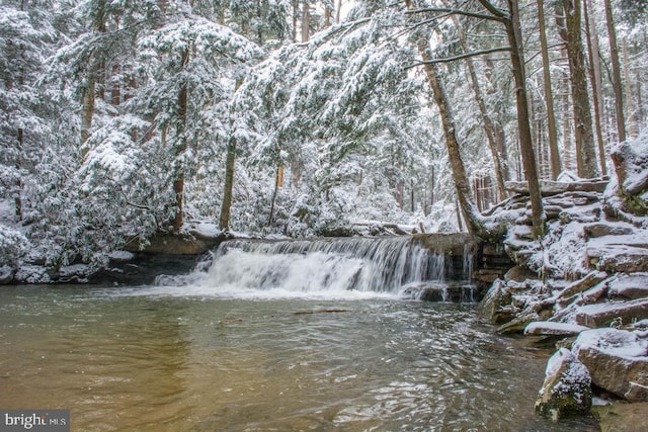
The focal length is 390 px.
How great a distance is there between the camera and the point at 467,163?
61.0 ft

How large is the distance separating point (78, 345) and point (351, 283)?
637 centimetres

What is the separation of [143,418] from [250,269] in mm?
9082

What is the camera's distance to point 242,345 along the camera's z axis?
4648 millimetres

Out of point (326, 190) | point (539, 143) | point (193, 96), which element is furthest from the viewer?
point (539, 143)

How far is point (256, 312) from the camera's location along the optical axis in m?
7.02

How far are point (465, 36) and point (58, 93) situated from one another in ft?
39.2

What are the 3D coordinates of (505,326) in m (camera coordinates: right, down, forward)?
(2.45, 1.49, 5.23)

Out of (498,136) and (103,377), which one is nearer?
(103,377)

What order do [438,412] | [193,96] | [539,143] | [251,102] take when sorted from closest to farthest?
[438,412] → [251,102] → [193,96] → [539,143]

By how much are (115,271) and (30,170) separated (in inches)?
208

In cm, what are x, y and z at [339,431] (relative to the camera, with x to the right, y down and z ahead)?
(10, 140, 251)

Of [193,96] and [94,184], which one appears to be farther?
[193,96]

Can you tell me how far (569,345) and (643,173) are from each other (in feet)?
11.1

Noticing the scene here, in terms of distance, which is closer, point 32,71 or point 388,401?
point 388,401

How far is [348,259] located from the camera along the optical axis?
411 inches

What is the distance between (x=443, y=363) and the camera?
3.91 m

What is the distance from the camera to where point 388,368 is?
3785mm

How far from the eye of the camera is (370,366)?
3842 mm

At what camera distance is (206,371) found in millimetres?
3658

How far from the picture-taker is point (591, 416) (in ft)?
8.66

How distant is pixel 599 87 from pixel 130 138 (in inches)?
629

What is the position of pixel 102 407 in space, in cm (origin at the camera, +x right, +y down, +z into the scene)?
(-161, 140, 283)
